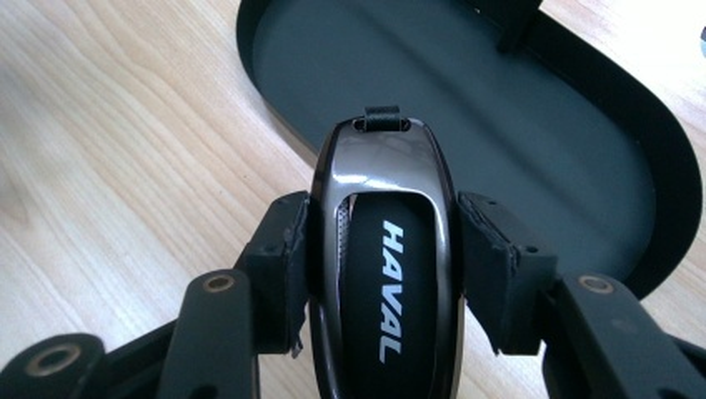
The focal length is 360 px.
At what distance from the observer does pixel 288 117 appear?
24.2cm

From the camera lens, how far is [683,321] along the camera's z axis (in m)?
0.21

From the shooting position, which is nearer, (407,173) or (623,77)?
(407,173)

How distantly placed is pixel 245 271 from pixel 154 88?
238mm

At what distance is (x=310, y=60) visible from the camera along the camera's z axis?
0.25m

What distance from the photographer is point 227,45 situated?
0.843 feet

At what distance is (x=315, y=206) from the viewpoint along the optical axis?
0.09 m

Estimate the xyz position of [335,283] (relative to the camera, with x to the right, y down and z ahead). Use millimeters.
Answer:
(-4, 19, 82)

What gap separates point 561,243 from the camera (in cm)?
21.6

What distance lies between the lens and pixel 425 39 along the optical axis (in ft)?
0.81

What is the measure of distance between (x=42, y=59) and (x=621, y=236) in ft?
1.35

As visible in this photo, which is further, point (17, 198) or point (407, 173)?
point (17, 198)

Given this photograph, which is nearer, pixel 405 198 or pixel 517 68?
pixel 405 198

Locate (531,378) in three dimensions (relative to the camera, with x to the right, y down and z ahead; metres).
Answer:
(0.102, 0.102, 0.204)

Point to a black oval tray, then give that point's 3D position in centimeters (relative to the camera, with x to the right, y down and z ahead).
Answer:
(531, 125), at (11.6, -4.7, 23.2)

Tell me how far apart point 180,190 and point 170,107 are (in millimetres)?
61

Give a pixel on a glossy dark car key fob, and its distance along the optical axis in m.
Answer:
[383, 275], 0.083 m

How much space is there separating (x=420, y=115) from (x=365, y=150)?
160 mm

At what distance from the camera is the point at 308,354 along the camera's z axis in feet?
0.70
